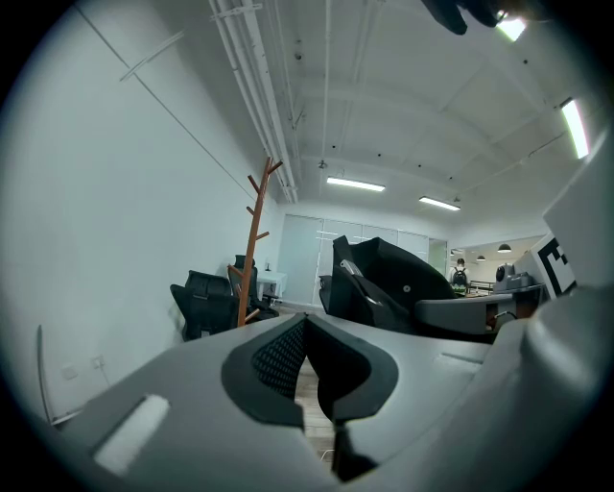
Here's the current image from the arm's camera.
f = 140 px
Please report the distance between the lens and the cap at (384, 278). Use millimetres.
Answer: 151
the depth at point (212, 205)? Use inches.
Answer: 54.6
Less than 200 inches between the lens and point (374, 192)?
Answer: yes
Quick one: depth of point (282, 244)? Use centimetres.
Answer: 375.8
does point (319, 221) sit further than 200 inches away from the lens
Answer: no
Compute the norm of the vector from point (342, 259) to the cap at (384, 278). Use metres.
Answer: 0.057
